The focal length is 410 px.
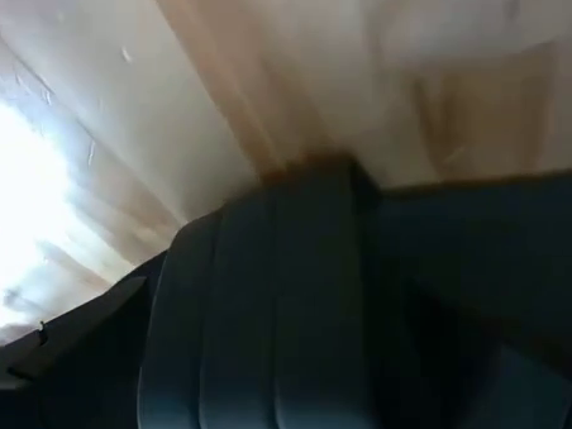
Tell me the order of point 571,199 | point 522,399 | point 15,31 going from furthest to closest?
point 571,199, point 15,31, point 522,399

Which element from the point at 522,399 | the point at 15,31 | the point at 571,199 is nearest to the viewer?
the point at 522,399

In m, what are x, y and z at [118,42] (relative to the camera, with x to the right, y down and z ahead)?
(-0.046, -0.047, 0.109)

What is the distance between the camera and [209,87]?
0.12 m

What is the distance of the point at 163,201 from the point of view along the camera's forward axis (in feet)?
0.54

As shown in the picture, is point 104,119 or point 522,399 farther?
point 104,119

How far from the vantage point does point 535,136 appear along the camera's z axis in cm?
13.8

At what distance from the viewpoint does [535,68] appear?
0.390 ft

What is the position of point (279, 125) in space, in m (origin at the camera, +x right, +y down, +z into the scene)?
(-0.003, -0.028, 0.133)

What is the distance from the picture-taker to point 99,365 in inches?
2.86

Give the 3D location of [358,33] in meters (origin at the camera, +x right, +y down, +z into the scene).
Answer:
(0.018, -0.046, 0.109)

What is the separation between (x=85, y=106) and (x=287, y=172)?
2.82 inches

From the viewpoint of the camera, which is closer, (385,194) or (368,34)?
(368,34)

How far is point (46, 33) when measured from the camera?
106 millimetres

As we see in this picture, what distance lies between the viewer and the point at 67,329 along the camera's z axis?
0.231ft

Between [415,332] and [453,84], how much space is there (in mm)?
70

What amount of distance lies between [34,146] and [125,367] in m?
0.09

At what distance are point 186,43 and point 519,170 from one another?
0.390 feet

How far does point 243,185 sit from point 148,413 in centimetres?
8.5

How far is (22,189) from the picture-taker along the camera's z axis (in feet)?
0.52

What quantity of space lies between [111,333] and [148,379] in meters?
0.03

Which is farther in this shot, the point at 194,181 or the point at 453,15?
the point at 194,181

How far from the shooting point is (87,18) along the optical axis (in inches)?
4.08
